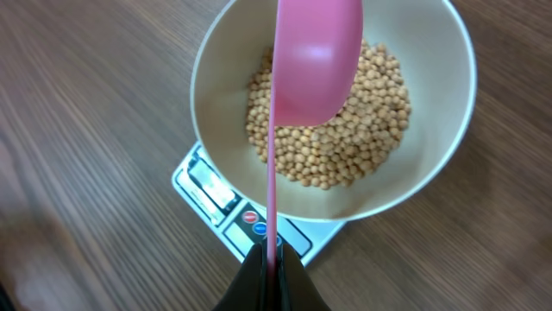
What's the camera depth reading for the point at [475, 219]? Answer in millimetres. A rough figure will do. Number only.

226

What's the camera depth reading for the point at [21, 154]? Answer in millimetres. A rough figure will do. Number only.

357

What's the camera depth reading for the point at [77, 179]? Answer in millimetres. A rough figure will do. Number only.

330

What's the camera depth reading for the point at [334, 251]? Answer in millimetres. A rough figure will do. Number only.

249

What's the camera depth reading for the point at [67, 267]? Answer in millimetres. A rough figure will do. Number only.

316

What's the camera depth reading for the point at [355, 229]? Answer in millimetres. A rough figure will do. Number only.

247

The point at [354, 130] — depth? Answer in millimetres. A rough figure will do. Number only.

205

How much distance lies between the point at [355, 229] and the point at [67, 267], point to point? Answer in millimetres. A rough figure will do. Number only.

322

